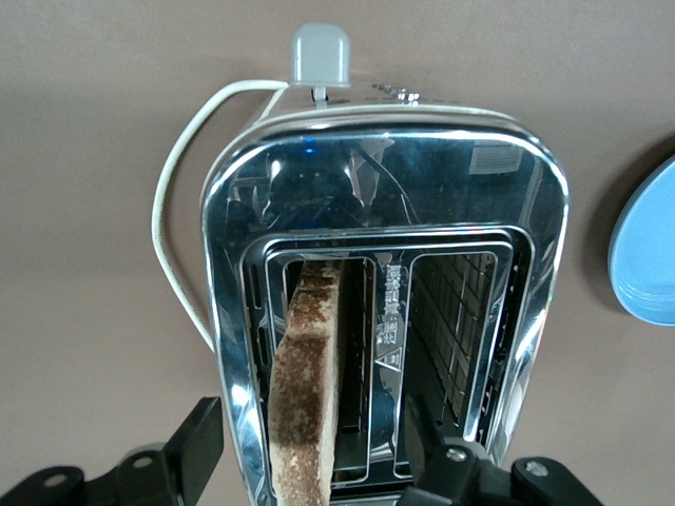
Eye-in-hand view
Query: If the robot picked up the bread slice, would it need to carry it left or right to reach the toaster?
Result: Right
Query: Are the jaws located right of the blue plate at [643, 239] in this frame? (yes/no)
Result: No
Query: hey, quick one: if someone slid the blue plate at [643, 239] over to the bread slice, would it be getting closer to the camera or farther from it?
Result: Closer
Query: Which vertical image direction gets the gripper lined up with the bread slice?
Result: Up
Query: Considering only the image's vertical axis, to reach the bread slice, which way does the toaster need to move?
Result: Down
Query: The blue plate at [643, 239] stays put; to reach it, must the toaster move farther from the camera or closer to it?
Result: Farther
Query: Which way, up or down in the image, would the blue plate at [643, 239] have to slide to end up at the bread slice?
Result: Down
